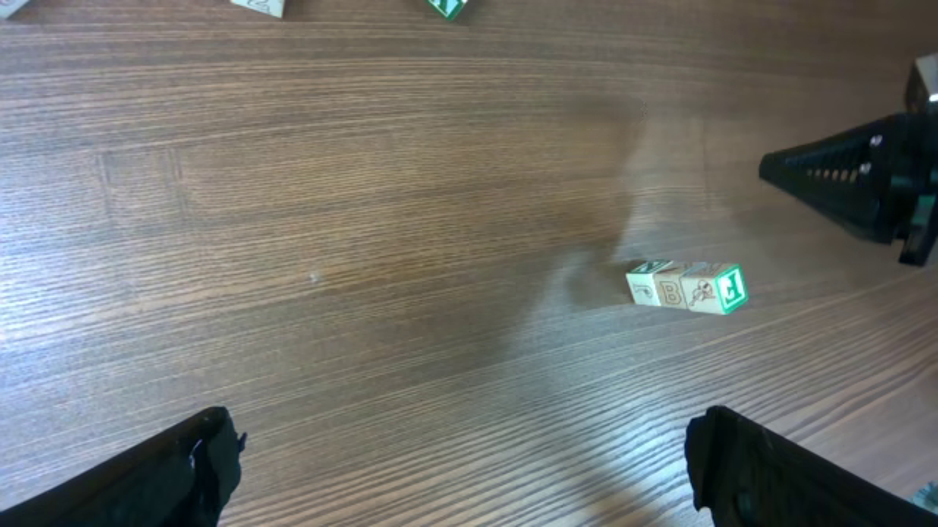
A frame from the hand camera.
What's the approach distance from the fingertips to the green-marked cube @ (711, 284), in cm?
roughly 23.3 centimeters
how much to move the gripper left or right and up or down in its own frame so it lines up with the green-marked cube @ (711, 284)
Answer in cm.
17.6 centimeters to the right / 9.3 centimeters down
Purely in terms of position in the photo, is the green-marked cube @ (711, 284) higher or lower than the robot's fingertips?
higher
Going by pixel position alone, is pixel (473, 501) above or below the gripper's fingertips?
below
